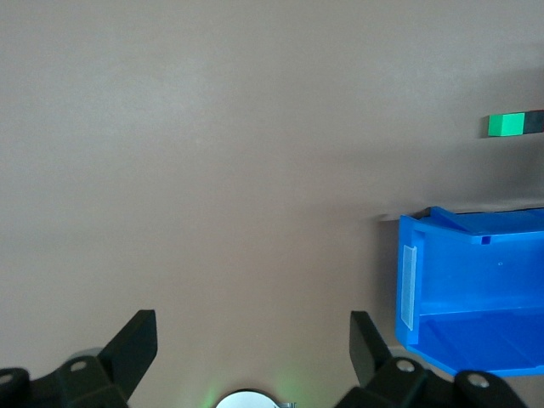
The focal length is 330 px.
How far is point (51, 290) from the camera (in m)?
0.630
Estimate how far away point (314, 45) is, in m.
0.527
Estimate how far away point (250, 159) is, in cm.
57.2
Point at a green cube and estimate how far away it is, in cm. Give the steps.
Position in the image: (503, 125)
Opposite edges: (505, 114), (507, 135)
Apparent size = sqrt((507 - 505)**2 + (135 - 114)**2) = 21 px
Actual size ~ 3.4 cm
Distance = focal length * actual size / apparent size = 330 * 3.4 / 21 = 53.4 cm
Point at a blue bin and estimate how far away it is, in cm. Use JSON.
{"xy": [471, 285], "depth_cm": 63.1}
